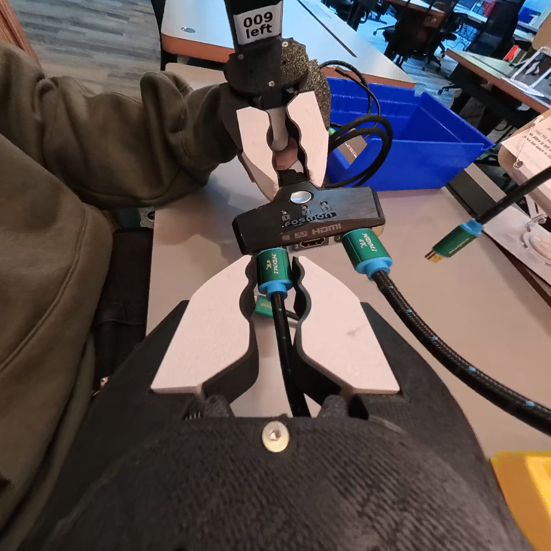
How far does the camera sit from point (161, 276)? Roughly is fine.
10 inches
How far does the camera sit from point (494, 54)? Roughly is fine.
114 inches
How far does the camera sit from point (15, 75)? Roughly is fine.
9 inches
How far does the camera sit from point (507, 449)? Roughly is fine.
9 inches
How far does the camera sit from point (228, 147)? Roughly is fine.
11 inches
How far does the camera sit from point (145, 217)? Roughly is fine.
14 inches
